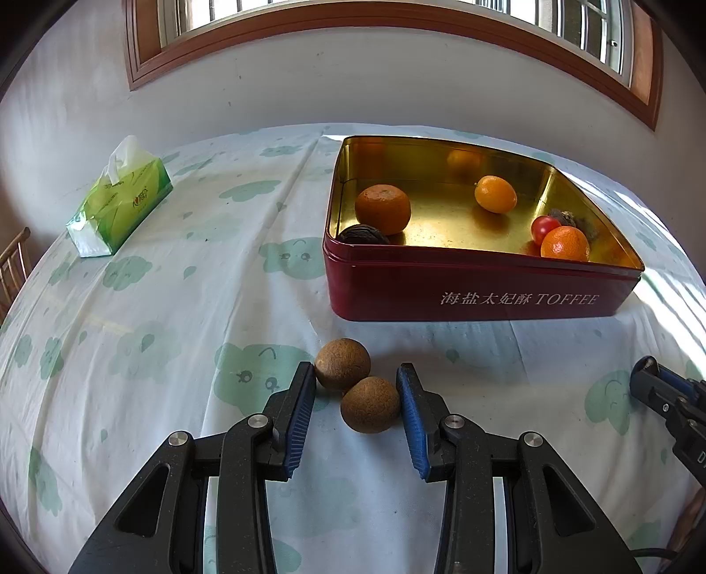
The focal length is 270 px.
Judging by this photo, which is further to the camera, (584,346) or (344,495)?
(584,346)

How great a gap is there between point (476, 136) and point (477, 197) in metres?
0.28

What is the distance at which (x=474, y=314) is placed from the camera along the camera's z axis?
0.14 m

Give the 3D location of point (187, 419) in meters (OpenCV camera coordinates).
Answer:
(-0.085, 0.061, 0.109)

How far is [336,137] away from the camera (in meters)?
0.37

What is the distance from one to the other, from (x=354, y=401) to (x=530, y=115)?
2.328 ft

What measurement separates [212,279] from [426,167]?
222 mm

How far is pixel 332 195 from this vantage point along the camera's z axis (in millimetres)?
143

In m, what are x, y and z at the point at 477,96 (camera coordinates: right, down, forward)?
(0.275, -0.447, 0.431)

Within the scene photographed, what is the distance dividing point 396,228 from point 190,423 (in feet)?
0.58

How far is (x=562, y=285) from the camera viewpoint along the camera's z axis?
0.12m

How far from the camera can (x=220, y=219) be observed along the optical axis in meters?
0.22

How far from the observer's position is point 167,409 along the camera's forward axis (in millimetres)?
111

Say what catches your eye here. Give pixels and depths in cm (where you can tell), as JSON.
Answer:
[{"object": "tablecloth", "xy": [176, 309], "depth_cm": 15.6}, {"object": "green tissue pack", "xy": [118, 198]}, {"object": "tin", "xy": [480, 287], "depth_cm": 12.5}, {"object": "smooth red tomato", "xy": [544, 228], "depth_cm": 17.4}]

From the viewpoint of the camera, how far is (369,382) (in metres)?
0.10

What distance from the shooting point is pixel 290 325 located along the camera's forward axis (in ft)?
0.48

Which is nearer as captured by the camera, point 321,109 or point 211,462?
point 211,462

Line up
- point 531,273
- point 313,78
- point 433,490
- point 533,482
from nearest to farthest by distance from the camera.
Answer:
1. point 533,482
2. point 433,490
3. point 531,273
4. point 313,78
